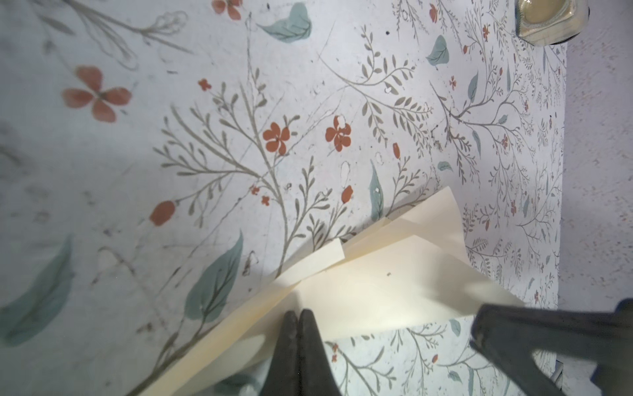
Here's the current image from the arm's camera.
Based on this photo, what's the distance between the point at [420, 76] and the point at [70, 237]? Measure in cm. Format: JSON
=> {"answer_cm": 19.5}
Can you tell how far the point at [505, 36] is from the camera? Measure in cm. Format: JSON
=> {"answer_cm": 23.8}
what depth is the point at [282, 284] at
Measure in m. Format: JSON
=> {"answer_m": 0.096}
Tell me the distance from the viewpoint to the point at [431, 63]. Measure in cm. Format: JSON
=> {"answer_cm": 16.1}
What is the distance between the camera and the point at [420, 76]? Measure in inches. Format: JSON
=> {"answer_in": 6.0}
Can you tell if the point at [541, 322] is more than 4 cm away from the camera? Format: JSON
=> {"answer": true}
